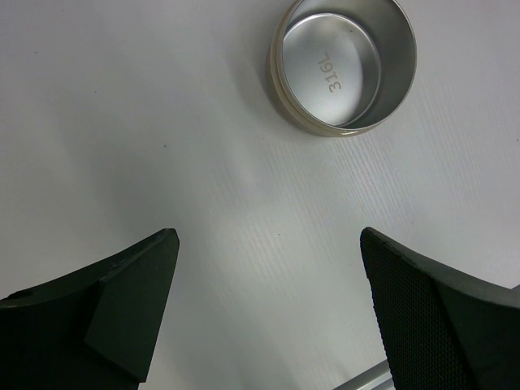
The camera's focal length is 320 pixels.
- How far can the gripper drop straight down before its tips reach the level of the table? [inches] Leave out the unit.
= 5.6
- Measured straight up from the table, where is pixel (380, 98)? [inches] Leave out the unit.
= 0.6
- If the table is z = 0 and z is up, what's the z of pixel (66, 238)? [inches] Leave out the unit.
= 0.0
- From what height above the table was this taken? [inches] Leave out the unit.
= 11.3
